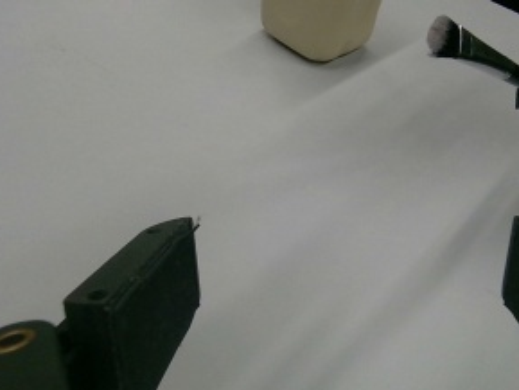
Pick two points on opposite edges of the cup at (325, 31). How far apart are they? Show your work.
Actual size ≈ 9.3 cm
Opposite edges: (264, 31), (372, 31)
Apparent size = 372 - 264 = 108 px
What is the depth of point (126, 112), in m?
0.26
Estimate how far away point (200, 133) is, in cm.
25.7
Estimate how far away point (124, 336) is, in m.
0.07
